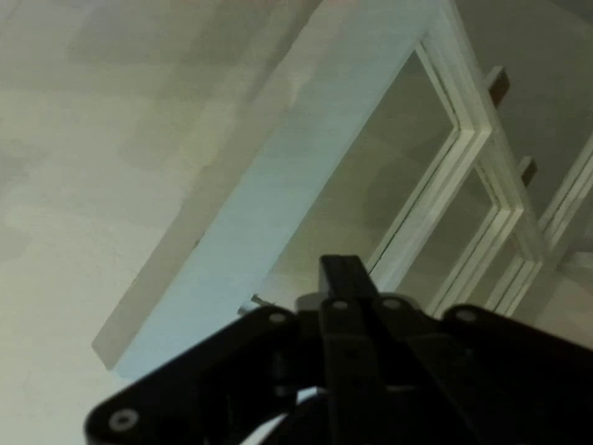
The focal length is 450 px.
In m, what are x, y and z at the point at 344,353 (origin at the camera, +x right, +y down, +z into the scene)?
(0.010, 0.028, 0.099)

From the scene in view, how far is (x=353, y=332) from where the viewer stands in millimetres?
113

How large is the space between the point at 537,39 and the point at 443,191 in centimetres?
43.3

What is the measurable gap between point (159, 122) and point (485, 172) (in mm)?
378

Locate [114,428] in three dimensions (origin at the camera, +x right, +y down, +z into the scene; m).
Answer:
(-0.033, 0.038, 0.080)

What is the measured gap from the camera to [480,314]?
0.124 m

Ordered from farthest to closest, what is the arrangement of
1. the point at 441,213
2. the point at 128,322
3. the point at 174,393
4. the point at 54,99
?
1. the point at 54,99
2. the point at 441,213
3. the point at 128,322
4. the point at 174,393

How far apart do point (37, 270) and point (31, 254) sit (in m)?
0.020

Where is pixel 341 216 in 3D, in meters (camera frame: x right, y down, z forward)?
(0.058, -0.008, 0.596)

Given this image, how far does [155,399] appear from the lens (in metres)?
0.088

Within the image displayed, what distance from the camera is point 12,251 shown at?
52.9 centimetres

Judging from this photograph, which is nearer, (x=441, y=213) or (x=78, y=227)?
(x=441, y=213)

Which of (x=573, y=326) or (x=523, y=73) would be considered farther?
(x=523, y=73)

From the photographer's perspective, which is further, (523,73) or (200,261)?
(523,73)

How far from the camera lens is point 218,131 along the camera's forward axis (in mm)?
573

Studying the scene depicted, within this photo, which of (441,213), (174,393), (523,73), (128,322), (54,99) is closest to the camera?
(174,393)

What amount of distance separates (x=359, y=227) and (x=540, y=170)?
0.261m

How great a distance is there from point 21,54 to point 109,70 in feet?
0.353

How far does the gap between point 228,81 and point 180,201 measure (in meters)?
0.165

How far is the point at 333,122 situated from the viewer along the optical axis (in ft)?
0.842

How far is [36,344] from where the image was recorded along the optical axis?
20.96 inches

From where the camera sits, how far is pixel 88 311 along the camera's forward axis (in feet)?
1.781

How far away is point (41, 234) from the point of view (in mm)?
535
